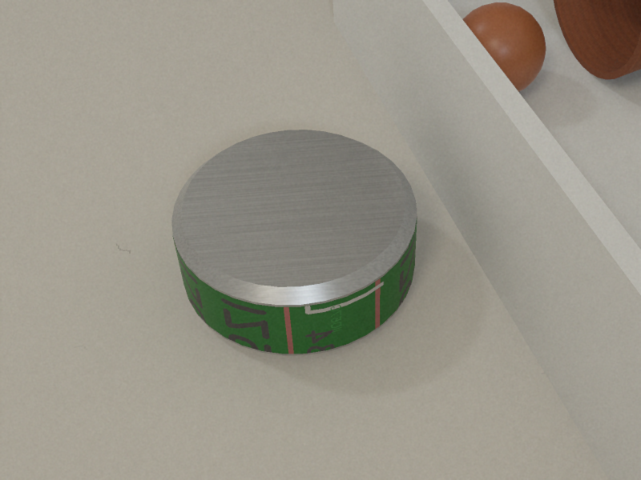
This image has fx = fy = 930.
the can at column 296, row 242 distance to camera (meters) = 0.31
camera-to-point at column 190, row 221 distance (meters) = 0.32
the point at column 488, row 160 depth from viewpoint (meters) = 0.31
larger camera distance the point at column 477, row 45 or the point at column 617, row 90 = point at column 617, row 90
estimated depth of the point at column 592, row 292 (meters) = 0.26
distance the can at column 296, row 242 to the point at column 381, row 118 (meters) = 0.12
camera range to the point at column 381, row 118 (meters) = 0.40
